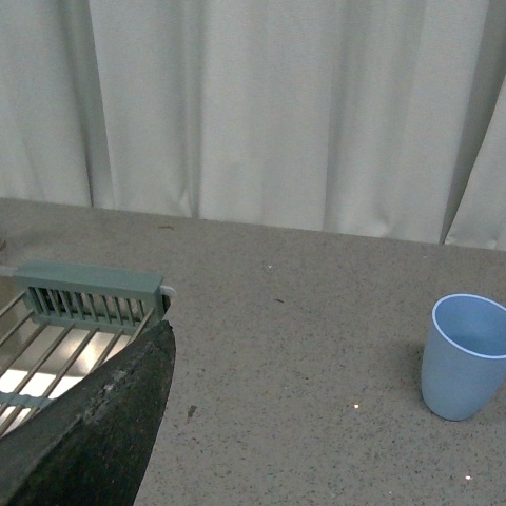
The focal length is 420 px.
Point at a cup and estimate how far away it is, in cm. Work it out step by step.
Pixel: (475, 342)
Endpoints: (459, 419), (485, 299)
Span in the image = √((485 − 459)² + (419 − 299)²) = 123 px
Physical span ≈ 11.5 cm
Distance = focal length × physical span / span in the image = 420 × 11.5 / 123 = 39.3 cm
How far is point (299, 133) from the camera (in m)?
0.59
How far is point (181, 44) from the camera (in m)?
0.56
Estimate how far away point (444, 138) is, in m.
0.57
